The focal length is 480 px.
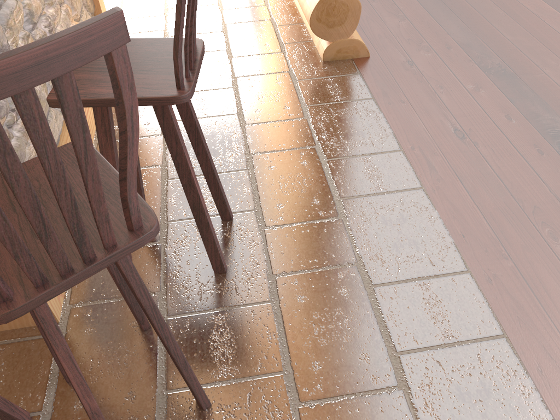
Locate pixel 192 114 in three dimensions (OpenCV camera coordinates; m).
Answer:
(-0.32, -0.35, 1.78)

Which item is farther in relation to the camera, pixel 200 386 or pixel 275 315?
pixel 275 315

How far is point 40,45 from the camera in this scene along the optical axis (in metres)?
0.62

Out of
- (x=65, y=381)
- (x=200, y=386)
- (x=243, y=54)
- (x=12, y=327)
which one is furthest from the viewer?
(x=243, y=54)

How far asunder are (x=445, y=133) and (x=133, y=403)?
2.04 metres

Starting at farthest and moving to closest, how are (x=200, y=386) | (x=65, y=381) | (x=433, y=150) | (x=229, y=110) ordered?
(x=229, y=110) > (x=433, y=150) > (x=65, y=381) > (x=200, y=386)

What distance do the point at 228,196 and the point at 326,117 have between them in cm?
82

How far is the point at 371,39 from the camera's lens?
3.48m

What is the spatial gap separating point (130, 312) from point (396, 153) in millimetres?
1526

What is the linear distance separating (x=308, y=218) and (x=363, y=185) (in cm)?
36

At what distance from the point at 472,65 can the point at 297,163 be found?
1515 mm

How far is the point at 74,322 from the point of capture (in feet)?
6.13

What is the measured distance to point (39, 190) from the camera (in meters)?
1.13

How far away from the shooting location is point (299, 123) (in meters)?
2.76

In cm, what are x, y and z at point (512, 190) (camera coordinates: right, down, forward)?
(111, -9, 232)

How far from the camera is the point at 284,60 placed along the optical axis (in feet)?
10.8

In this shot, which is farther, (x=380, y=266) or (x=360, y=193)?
(x=360, y=193)

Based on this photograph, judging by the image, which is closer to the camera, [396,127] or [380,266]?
[380,266]

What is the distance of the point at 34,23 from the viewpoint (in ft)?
7.10

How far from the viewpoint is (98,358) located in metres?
1.76

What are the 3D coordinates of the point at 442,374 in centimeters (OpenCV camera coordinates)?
(56, 57, 167)

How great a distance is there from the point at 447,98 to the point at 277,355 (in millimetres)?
1941

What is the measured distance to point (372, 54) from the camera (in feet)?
10.9
